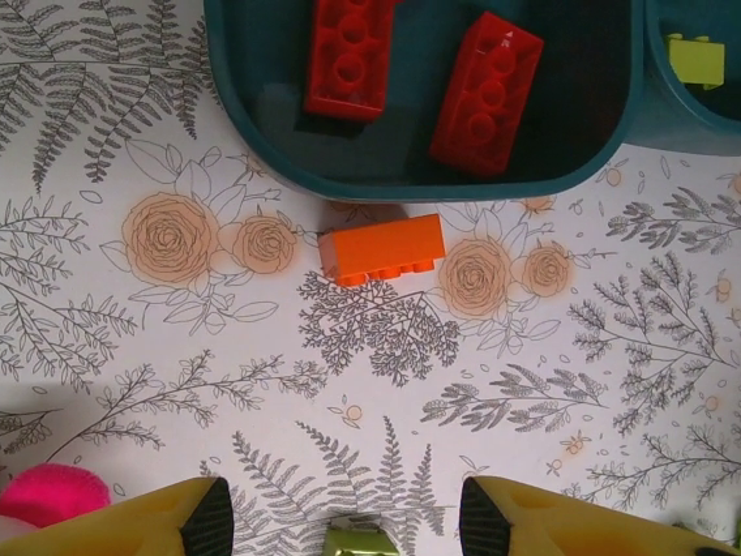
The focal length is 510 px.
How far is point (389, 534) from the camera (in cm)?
25.4
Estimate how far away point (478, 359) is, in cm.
26.0
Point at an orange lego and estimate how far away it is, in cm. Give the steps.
Pixel: (392, 248)
Opposite edges: (322, 262), (442, 241)
Span in the image = √((442 - 322)² + (262 - 241)²) = 122 px
Physical span ≈ 5.2 cm
Distance = focal length · physical span / span in the image = 510 · 5.2 / 122 = 21.7 cm
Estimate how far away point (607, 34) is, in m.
0.203
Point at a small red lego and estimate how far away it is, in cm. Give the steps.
Pixel: (499, 55)
Opposite edges: (450, 84), (524, 106)
Span in the image = √((524 - 450)² + (106 - 84)²) = 77 px
Physical span ≈ 3.5 cm
Distance = focal length · physical span / span in the image = 510 · 3.5 / 77 = 23.2 cm
